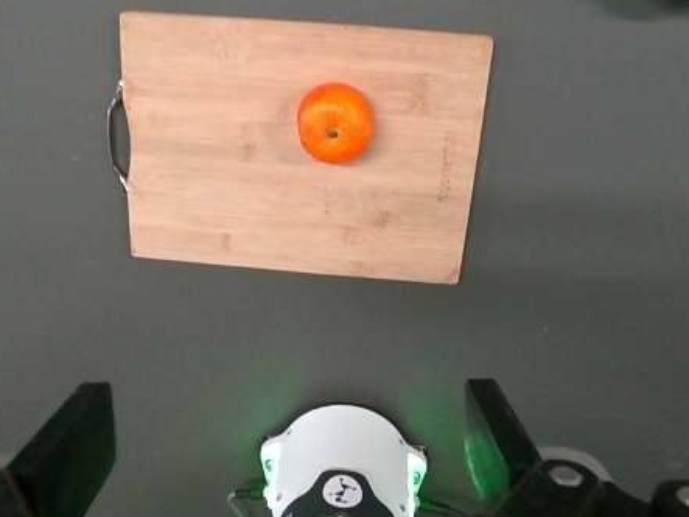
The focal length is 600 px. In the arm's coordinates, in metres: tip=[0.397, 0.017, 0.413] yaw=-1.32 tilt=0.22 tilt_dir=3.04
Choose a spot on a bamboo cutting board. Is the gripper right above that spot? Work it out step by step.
Bamboo cutting board: pixel (226, 192)
Going straight down, the gripper lands at: (349, 141)
Error right in the picture ≈ -0.122 m
Error up in the picture ≈ -0.061 m
Picture right, in the arm's axes = (cos(yaw), sin(yaw)) = (cos(-1.32), sin(-1.32)) = (0.248, -0.969)
Picture up, in the arm's axes = (-sin(yaw), cos(yaw)) = (0.969, 0.248)
Move = error right · picture right + error up · picture up = -0.122 · (0.248, -0.969) + (-0.061) · (0.969, 0.248) = (-0.089, 0.103) m
New position = tip + move = (0.397, 0.017) + (-0.089, 0.103) = (0.308, 0.120) m
Distance to move = √((-0.089)² + 0.103²) = 0.136 m
Lined up (within 0.02 m)? 0.136 ≥ 0.02, so no
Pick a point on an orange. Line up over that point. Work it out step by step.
Orange: pixel (333, 111)
Going straight down, the gripper lands at: (349, 141)
Error right in the picture ≈ -0.013 m
Error up in the picture ≈ 0.026 m
Picture right, in the arm's axes = (cos(yaw), sin(yaw)) = (cos(-1.32), sin(-1.32)) = (0.248, -0.969)
Picture up, in the arm's axes = (-sin(yaw), cos(yaw)) = (0.969, 0.248)
Move = error right · picture right + error up · picture up = -0.013 · (0.248, -0.969) + 0.026 · (0.969, 0.248) = (0.022, 0.019) m
New position = tip + move = (0.397, 0.017) + (0.022, 0.019) = (0.419, 0.036) m
Distance to move = √(0.022² + 0.019²) = 0.029 m
Lined up already (within 0.02 m)? 0.029 ≥ 0.02, so no
